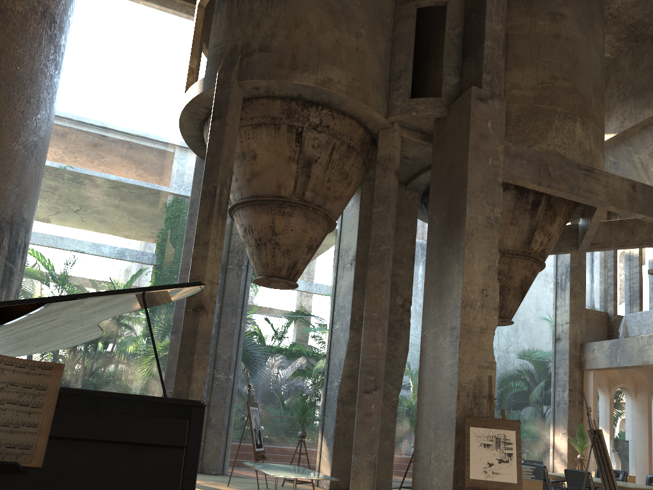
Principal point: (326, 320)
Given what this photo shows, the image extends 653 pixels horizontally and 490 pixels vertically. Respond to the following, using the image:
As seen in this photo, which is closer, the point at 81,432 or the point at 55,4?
the point at 81,432

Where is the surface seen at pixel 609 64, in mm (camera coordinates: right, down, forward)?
(7700, -6952, 15223)

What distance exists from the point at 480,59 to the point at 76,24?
2293cm

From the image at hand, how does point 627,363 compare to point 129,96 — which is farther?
point 129,96

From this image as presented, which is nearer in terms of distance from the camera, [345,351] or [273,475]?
[273,475]

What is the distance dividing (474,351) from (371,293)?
207 centimetres

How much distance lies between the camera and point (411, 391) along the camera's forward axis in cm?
4633

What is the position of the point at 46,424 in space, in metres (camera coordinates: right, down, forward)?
(-0.63, 0.23, 1.26)

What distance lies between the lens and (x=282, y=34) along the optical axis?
8.72 m

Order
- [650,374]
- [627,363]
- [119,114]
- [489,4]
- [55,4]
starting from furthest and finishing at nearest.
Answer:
[119,114] → [650,374] → [627,363] → [489,4] → [55,4]

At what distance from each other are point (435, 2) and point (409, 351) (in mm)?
41215

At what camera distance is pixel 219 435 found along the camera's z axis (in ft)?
38.8

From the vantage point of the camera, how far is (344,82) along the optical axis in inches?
347

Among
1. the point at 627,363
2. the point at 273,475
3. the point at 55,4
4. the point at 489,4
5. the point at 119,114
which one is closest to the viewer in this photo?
the point at 273,475

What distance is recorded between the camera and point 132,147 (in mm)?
46176

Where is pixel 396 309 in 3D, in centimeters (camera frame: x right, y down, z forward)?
(145, -24, 1150)

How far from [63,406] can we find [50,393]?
0.18 ft

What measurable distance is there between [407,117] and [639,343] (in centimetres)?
848

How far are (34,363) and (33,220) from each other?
315 inches

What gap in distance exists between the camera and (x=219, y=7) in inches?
365

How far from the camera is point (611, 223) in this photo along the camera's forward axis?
1262cm

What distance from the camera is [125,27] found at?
25747mm

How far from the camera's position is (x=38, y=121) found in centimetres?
776
